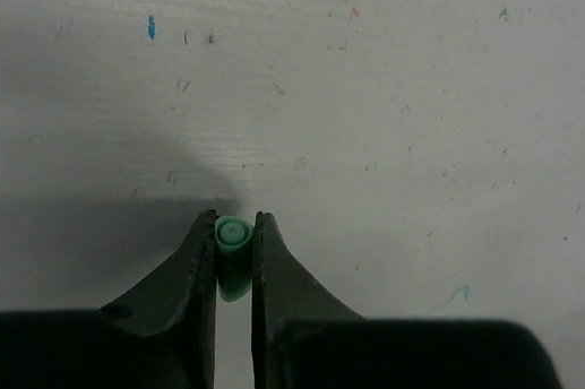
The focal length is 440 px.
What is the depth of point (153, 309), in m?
0.076
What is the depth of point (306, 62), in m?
0.155
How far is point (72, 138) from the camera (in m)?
0.125
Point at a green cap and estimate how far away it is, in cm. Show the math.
Pixel: (232, 251)
Edge pixels: (233, 216), (233, 301)
Apparent span = 301 - 216 = 85 px
Real span ≈ 2.5 cm
Distance from the camera = focal length × real span / apparent span = 440 × 2.5 / 85 = 12.9 cm
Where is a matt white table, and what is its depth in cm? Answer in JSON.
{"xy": [355, 98], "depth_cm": 17.0}
